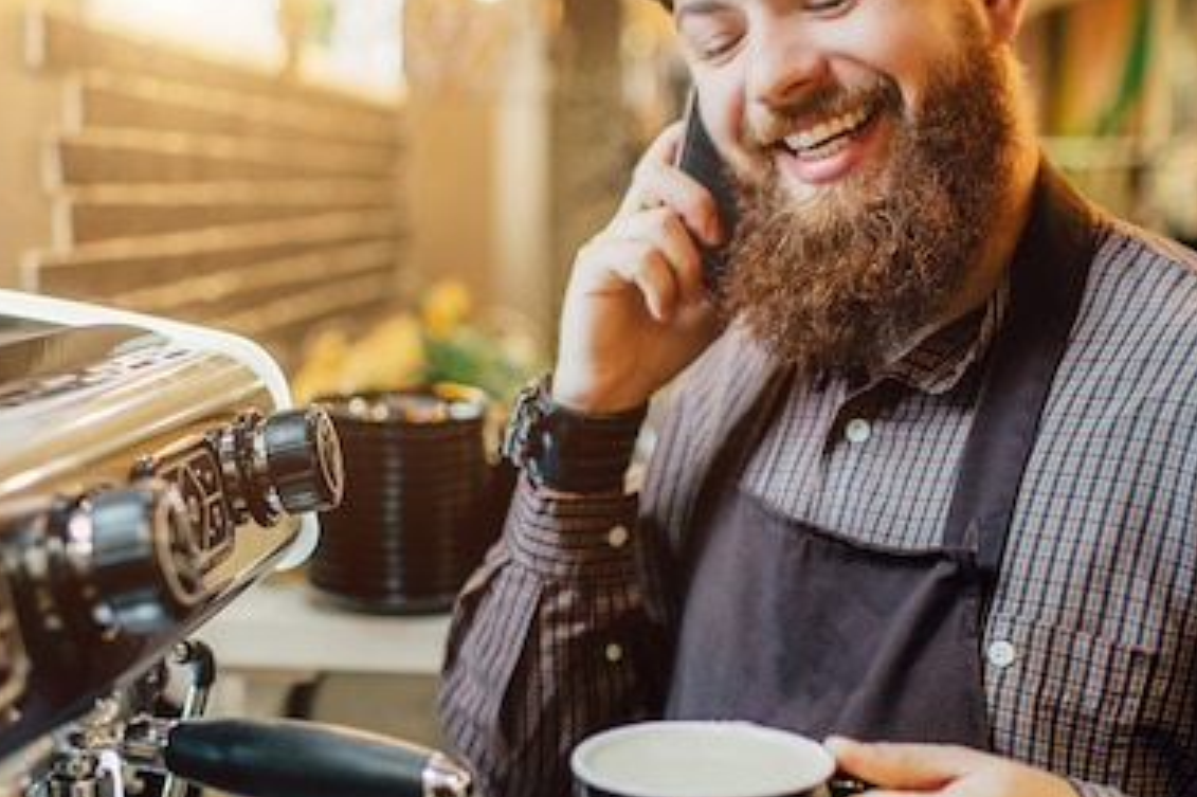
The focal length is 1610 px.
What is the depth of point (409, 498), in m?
1.78
